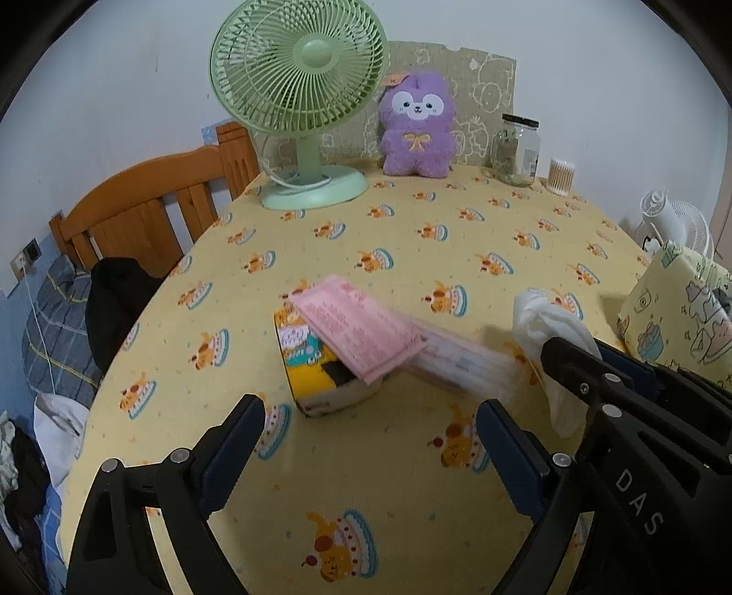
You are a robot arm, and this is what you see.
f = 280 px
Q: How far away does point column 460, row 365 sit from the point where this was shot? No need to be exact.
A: Around 15 cm
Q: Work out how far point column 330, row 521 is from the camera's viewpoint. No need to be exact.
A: Around 11 cm
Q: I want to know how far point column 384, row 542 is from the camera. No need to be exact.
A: Around 10 cm
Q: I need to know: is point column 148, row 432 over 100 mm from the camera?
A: Yes
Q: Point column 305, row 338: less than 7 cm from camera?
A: No
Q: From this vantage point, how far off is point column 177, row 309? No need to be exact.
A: Around 22 cm
